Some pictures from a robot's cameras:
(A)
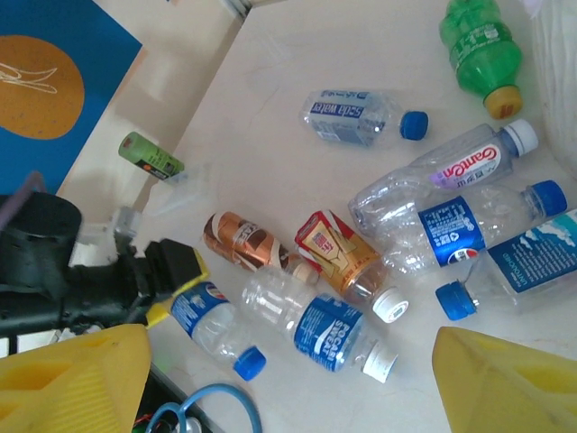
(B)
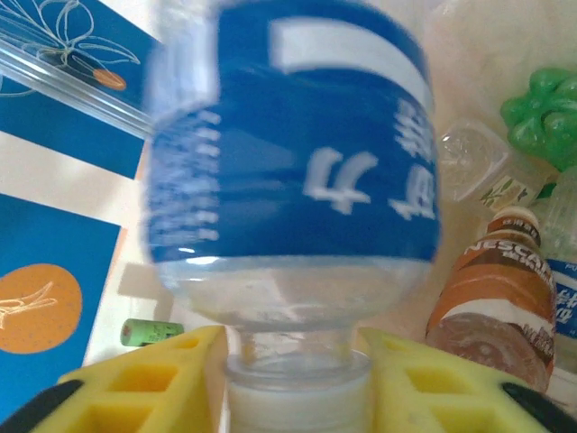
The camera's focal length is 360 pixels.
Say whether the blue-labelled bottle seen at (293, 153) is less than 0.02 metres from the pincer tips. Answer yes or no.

No

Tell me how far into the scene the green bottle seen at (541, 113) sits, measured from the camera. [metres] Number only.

0.240

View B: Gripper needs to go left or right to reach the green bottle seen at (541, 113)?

right

